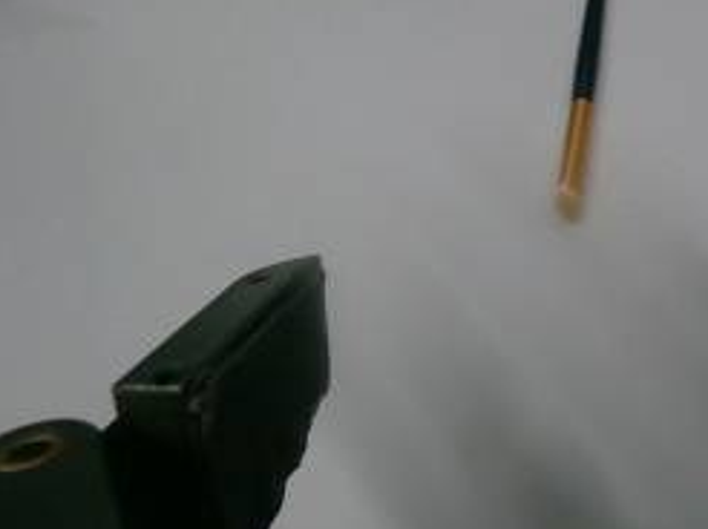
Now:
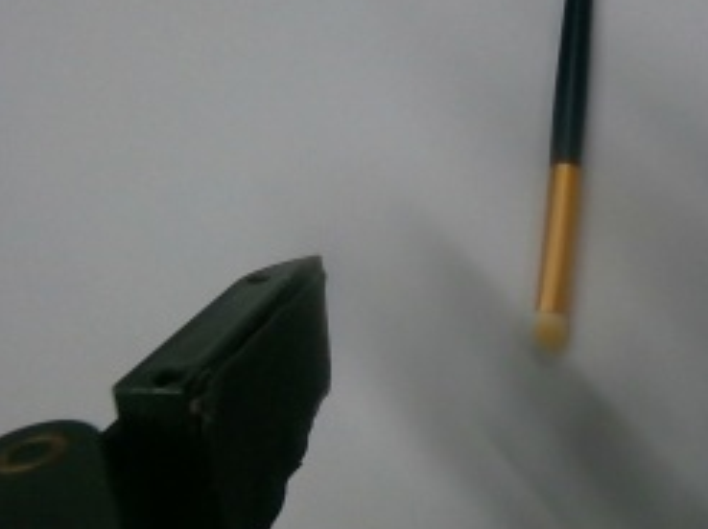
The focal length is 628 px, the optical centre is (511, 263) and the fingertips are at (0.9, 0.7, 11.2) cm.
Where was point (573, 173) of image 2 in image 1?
[587, 107]
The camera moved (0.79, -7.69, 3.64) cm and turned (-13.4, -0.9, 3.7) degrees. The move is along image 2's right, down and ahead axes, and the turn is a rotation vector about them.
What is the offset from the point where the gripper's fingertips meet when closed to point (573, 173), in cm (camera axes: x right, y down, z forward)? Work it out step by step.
In image 1: (587, 107)
Lens distortion: small
Corrected for the turn = (587, 107) rotated by (13.4, 0.9, -3.7) degrees = (588, -68)
Parallax in y = -68 - 173 = -241 px
Pixels from centre = -68 - 263 = -331 px
Depth = (focal length · move down - pixels from centre · move ahead) / parallax = (628 · (-7.69) - (-331) · 3.64) / (-241) = (-4829.32 - (-1204.84)) / (-241) = -3624.48 / (-241) = 15.0 cm
Right of the camera = (x - centre x) · depth / focal length = (573 - 511) · 15.0 / 628 = 1.5 cm
Down from the camera = (y - centre y) · depth / focal length = (173 - 263) · 15.0 / 628 = -2.1 cm
From the fingertips = (right, down, depth) - fingertips = (1.5, -2.1, 15.0) - (0.9, 0.7, 11.2) = (0.6, -2.8, 3.8) cm
Between the fingers? no
